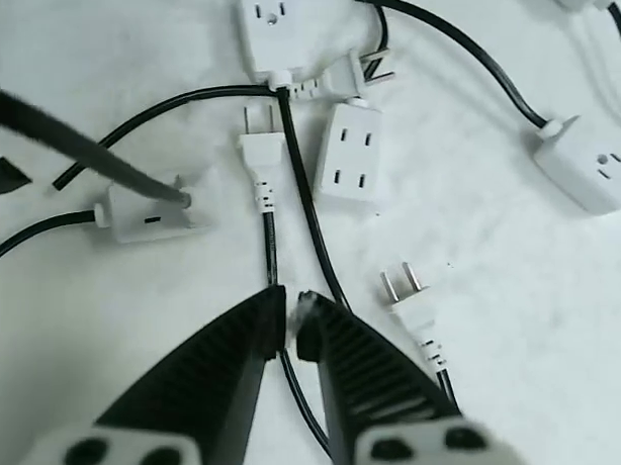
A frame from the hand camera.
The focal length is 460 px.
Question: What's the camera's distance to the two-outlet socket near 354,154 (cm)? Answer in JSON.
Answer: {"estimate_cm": 21.8}

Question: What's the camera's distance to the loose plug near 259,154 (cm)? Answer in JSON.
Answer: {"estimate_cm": 22.6}

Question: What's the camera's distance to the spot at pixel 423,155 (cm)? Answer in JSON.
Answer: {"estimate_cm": 24.2}

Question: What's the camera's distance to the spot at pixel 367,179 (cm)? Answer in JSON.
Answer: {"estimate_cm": 21.7}

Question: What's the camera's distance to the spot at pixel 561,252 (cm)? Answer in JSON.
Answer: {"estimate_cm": 24.2}

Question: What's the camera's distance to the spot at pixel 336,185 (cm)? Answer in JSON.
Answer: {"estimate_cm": 21.4}

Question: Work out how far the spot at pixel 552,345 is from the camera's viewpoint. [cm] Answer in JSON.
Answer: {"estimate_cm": 23.3}

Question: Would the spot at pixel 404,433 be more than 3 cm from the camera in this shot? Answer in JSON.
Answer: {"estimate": true}

